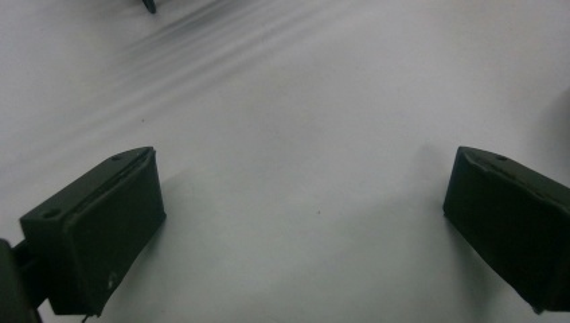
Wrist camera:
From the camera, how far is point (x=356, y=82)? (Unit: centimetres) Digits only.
11.9
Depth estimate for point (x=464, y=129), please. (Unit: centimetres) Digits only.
11.2
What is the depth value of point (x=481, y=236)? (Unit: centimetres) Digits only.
7.5
